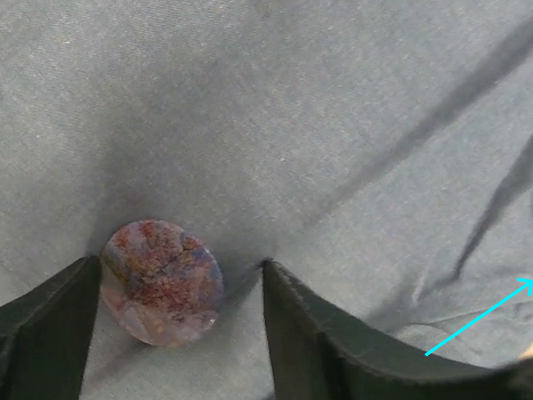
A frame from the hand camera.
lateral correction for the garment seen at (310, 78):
right
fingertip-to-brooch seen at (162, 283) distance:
0.007 m
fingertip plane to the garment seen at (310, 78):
0.040 m
